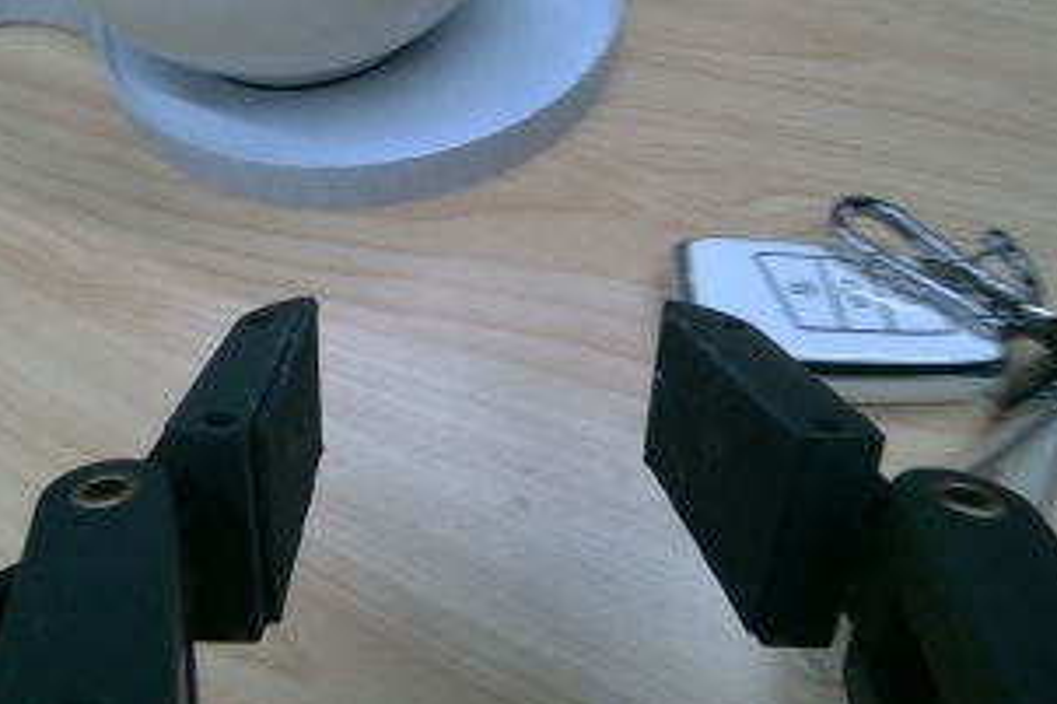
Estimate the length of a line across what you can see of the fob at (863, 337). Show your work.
Physical size: about 6.7 cm
Edge pixels: (690, 241), (972, 397)
Size in the image = sqrt((972 - 690)^2 + (397 - 241)^2) = 322 px
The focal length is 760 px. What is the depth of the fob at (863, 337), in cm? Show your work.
Distance = focal length * physical size / size in the image = 760 * 6.7 / 322 = 15.8 cm
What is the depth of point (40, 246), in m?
0.21
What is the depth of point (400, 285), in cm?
19.4
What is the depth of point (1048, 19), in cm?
24.4
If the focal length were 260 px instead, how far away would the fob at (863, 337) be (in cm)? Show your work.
Distance = focal length * physical size / size in the image = 260 * 6.7 / 322 = 5.4 cm
